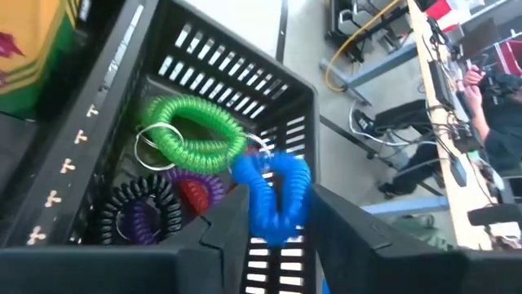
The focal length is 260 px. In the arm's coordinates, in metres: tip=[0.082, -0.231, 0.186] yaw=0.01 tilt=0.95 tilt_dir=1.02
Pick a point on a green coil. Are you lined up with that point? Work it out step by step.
Green coil: pixel (205, 156)
Going straight down, the gripper lands at: (284, 193)
Offset right in the image ≈ -0.017 m
Offset up in the image ≈ 0.025 m
Image right, in the arm's axes = (cos(yaw), sin(yaw)) = (cos(0.01), sin(0.01)) = (1.000, 0.010)
Image up, in the arm's axes = (-sin(yaw), cos(yaw)) = (-0.010, 1.000)
Move = offset right · image right + offset up · image up = -0.017 · (1.000, 0.010) + 0.025 · (-0.010, 1.000) = (-0.017, 0.025) m
New position = tip + move = (0.082, -0.231) + (-0.017, 0.025) = (0.065, -0.206) m
Length of the move = √((-0.017)² + 0.025²) = 0.030 m
Lined up (within 0.02 m)? 0.030 ≥ 0.02, so no
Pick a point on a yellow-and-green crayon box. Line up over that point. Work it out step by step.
Yellow-and-green crayon box: pixel (37, 20)
Going straight down, the gripper lands at: (284, 193)
Offset right in the image ≈ -0.091 m
Offset up in the image ≈ 0.035 m
Image right, in the arm's axes = (cos(yaw), sin(yaw)) = (cos(0.01), sin(0.01)) = (1.000, 0.010)
Image up, in the arm's axes = (-sin(yaw), cos(yaw)) = (-0.010, 1.000)
Move = offset right · image right + offset up · image up = -0.091 · (1.000, 0.010) + 0.035 · (-0.010, 1.000) = (-0.091, 0.034) m
New position = tip + move = (0.082, -0.231) + (-0.091, 0.034) = (-0.009, -0.197) m
Length of the move = √((-0.091)² + 0.034²) = 0.097 m
Lined up to begin with (within 0.02 m)? 0.097 ≥ 0.02, so no
